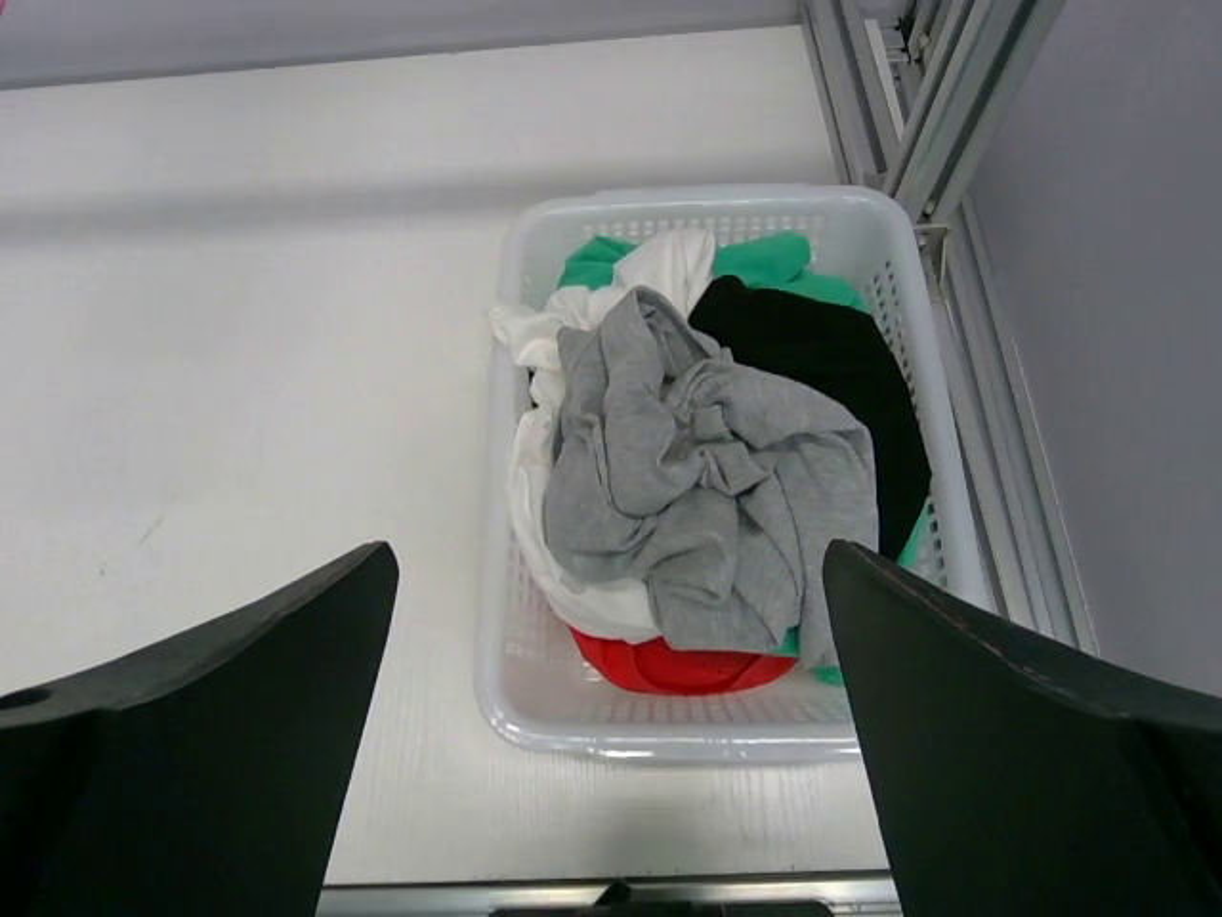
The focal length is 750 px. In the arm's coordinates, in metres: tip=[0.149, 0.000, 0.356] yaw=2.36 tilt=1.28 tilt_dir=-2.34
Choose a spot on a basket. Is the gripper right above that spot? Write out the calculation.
Basket: at (669, 726)
Where the gripper would land: (643, 699)
Error right in the picture ≈ 0.014 m
Error up in the picture ≈ -0.018 m
Picture right, in the arm's axes = (cos(yaw), sin(yaw)) = (cos(2.36), sin(2.36)) = (-0.710, 0.704)
Picture up, in the arm's axes = (-sin(yaw), cos(yaw)) = (-0.704, -0.710)
Move = error right × picture right + error up × picture up = 0.014 × (-0.710, 0.704) + (-0.018) × (-0.704, -0.710) = (0.003, 0.023) m
New position = tip + move = (0.149, 0.000) + (0.003, 0.023) = (0.152, 0.023) m
Length of the move = √(0.003² + 0.023²) = 0.023 m
Lined up (within 0.02 m)? 0.023 ≥ 0.02, so no
